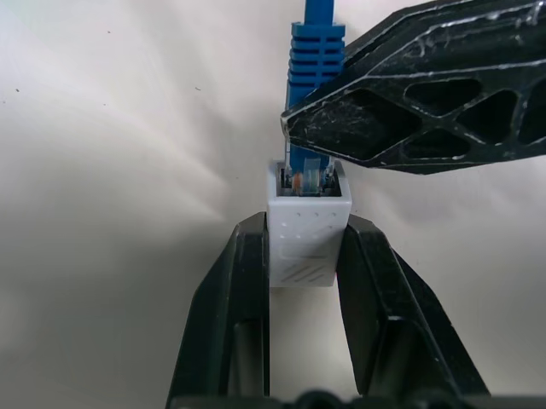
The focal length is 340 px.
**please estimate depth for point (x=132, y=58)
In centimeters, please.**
12.7 centimeters

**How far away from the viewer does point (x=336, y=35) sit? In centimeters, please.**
6.7 centimeters

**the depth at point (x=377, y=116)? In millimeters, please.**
69 millimeters

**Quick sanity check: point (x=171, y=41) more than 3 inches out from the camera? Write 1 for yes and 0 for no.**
1

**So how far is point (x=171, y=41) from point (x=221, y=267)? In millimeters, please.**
108 millimeters

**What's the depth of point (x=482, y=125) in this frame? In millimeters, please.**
65 millimeters

